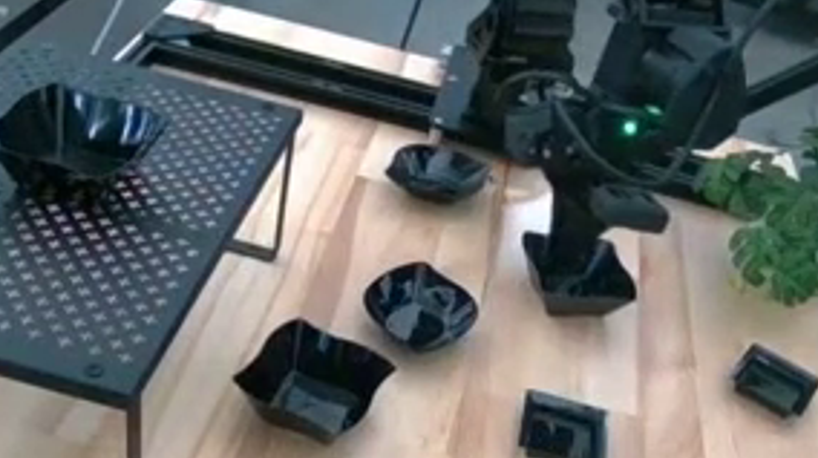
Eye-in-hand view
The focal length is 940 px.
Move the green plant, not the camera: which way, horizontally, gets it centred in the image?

left

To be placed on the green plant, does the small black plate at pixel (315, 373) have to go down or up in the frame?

up

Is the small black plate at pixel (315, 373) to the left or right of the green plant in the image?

left

